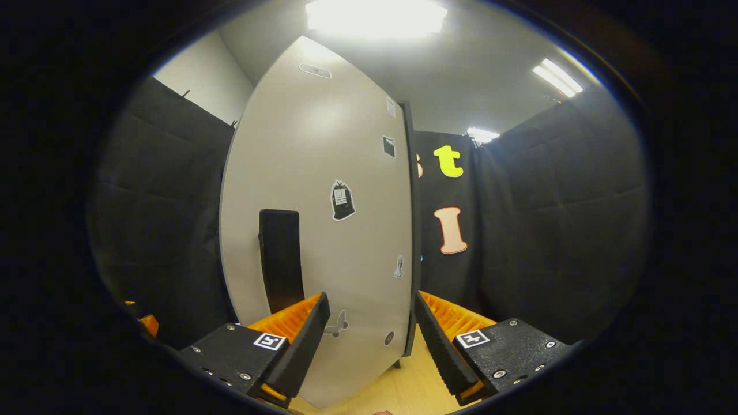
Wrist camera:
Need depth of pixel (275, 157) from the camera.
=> 15.3 cm
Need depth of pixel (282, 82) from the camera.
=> 14.7 cm
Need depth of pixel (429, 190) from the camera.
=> 96.4 cm
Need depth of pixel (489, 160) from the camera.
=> 92.3 cm
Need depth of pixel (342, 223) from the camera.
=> 22.2 cm
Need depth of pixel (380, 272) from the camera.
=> 27.6 cm
